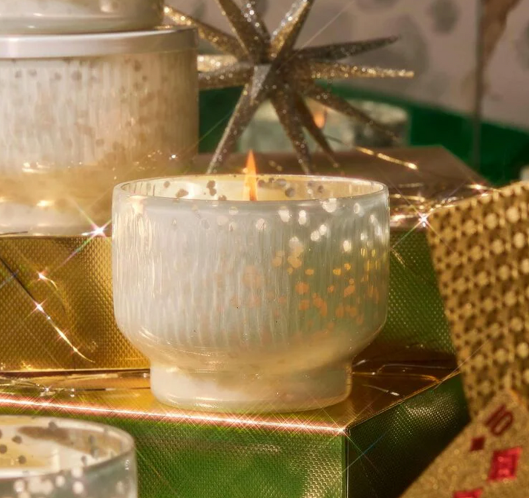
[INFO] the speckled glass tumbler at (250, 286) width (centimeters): 9.7
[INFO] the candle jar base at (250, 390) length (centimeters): 7.3
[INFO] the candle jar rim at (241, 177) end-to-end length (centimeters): 10.4
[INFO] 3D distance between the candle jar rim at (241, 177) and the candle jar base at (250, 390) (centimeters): 9.8
